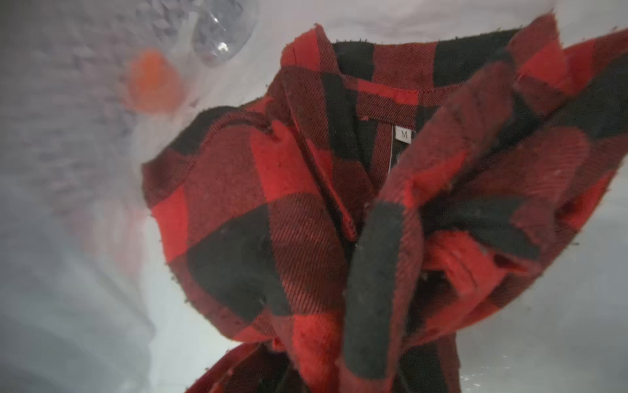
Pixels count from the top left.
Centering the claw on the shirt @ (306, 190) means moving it 8 mm left and 60 mm up.
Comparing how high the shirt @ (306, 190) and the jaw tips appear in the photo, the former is higher.
